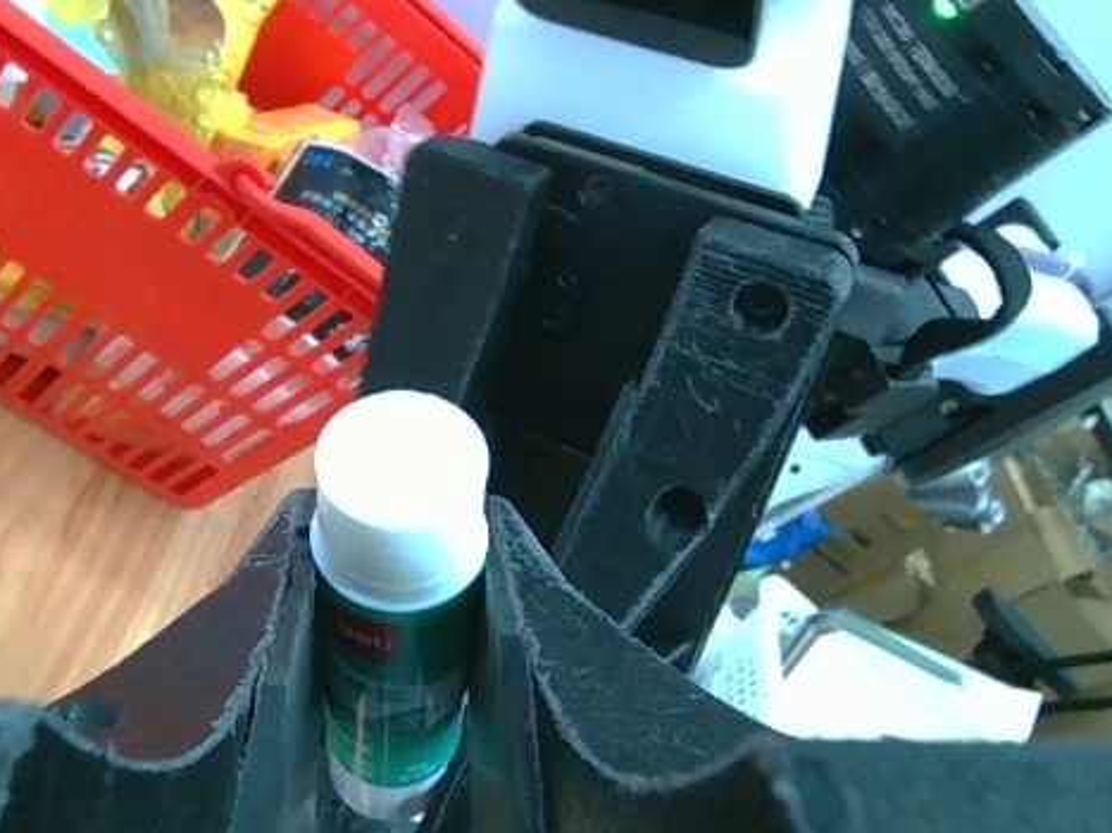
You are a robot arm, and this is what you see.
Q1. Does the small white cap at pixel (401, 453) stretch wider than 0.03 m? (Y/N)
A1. N

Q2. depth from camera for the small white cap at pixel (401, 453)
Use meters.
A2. Depth: 0.102 m.

